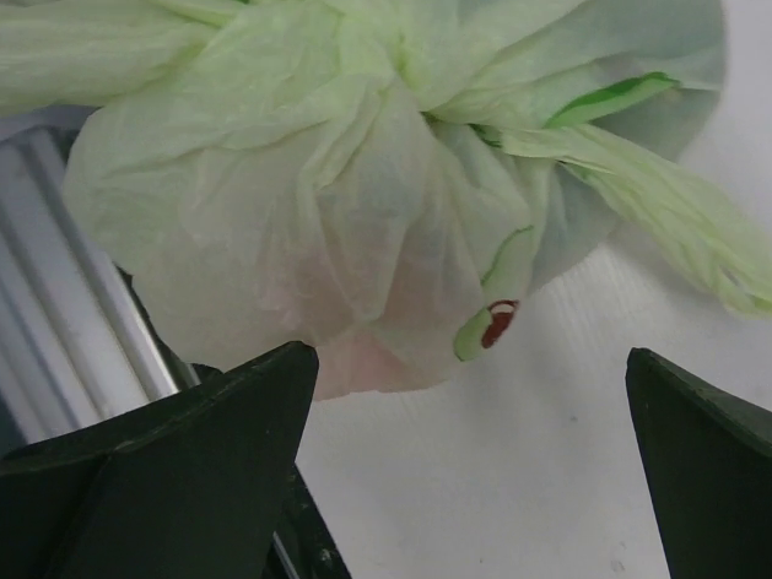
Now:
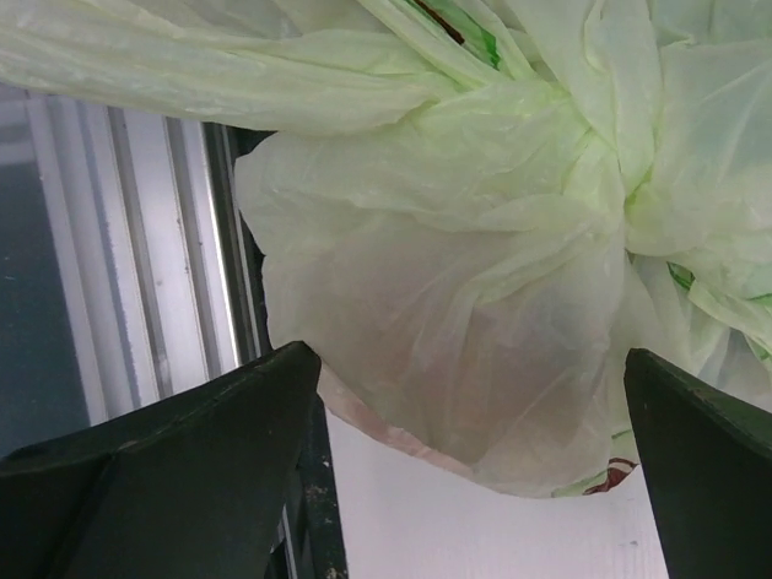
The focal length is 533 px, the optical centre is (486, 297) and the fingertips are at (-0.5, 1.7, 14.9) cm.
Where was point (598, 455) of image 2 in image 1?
[473, 290]
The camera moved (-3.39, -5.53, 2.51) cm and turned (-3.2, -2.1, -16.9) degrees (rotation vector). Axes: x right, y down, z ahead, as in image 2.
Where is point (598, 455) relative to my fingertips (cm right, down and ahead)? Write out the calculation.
Match in image 1: (473, 290)
Lens distortion: small
Corrected for the turn = (473, 290) rotated by (3.2, 2.1, 16.9) degrees = (499, 260)
Shift in y = 260 - 455 = -195 px
Pixels from centre = 260 - 297 = -37 px
Depth = (focal length * move down - pixels from centre * move ahead) / shift = (533 * (-5.53) - (-37) * 2.51) / (-195) = (-2947.49 - (-92.87)) / (-195) = -2854.62 / (-195) = 14.6 cm
Right of the camera = (x - centre x) * depth / focal length = (598 - 486) * 14.6 / 533 = 3.1 cm
Down from the camera = (y - centre y) * depth / focal length = (455 - 297) * 14.6 / 533 = 4.3 cm
Offset = (right, down, depth) - fingertips = (3.1, 4.3, 14.6) - (-0.5, 1.7, 14.9) = (3.6, 2.6, -0.3) cm
Between the fingers? maybe
